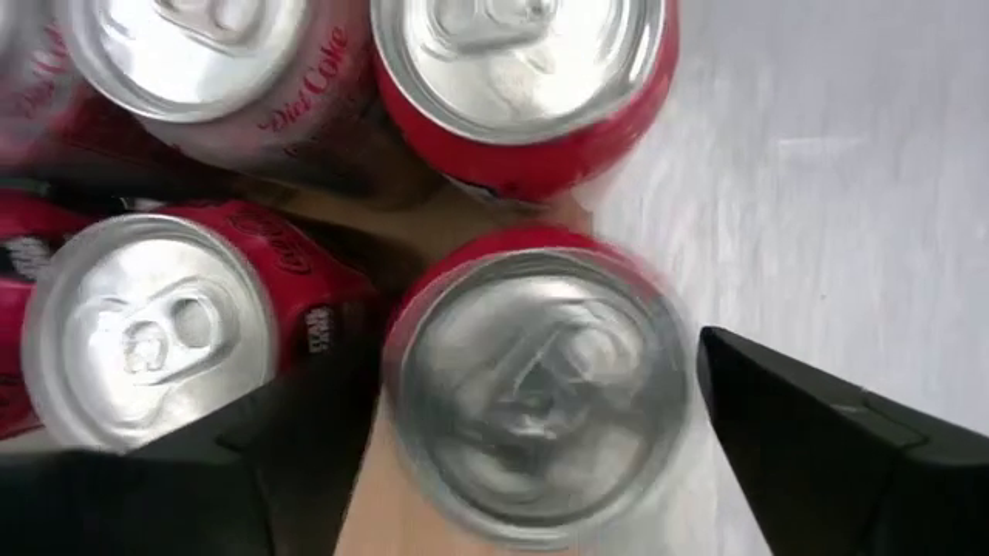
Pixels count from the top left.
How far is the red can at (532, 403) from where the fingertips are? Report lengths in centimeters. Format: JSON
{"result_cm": 1.8}
